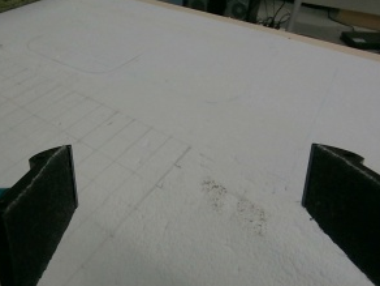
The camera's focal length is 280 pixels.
Next: depth of the surface at (337,24) minus depth of the surface at (87,76).
1.980 meters
What is the depth value of the surface at (114,232)?
0.169 meters
Work out which of the surface at (84,257) and the surface at (107,118) is closer to the camera.
The surface at (84,257)
Looking at this photo, is the surface at (108,90) farther from the camera than the surface at (340,11)? Return a boolean.
False
What's the straight distance from the surface at (107,118) over to the surface at (340,11)?
2.568 meters
